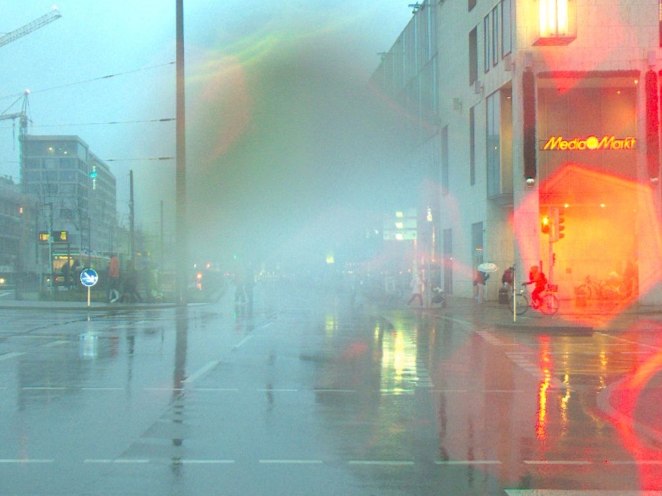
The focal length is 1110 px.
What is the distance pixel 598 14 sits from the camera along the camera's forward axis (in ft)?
38.2

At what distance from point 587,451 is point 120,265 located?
32333 mm

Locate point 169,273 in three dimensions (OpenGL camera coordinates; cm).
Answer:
(-591, -87, -4041)

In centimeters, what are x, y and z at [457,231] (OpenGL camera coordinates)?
(652, 82, -5742)

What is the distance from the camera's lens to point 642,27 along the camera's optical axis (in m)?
11.6

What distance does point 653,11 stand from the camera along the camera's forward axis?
1159 centimetres

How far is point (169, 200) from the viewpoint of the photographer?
4027cm

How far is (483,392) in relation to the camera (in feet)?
187

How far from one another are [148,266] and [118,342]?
288cm

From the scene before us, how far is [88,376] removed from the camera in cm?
3958

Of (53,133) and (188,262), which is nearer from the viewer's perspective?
(53,133)

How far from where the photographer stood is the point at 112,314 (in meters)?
39.9

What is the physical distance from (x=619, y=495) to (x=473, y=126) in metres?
48.8

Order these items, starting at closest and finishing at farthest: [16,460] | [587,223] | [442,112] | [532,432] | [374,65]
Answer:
1. [16,460]
2. [532,432]
3. [587,223]
4. [374,65]
5. [442,112]

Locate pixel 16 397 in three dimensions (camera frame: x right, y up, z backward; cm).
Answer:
(-1105, -502, -3873)

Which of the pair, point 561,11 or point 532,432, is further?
point 532,432

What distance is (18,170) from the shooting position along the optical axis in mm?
39173

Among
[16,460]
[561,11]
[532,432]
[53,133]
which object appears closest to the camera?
[16,460]

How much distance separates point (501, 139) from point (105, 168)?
18.5 meters

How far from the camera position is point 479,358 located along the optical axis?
57027 mm

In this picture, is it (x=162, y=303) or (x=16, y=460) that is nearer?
(x=16, y=460)

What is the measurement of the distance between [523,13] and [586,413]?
4099mm

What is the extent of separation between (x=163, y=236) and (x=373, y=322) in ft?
79.2
